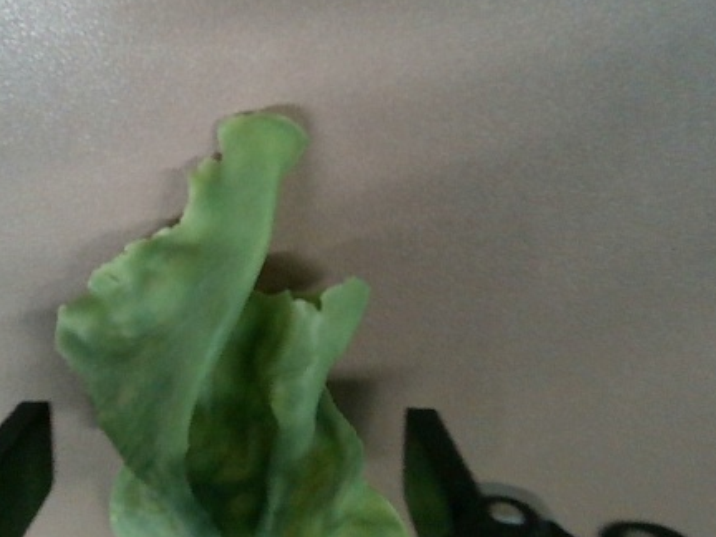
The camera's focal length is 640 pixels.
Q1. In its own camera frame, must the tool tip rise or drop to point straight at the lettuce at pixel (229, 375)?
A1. Up.

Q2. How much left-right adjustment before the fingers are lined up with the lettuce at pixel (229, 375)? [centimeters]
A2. Right: 0.2 centimeters.

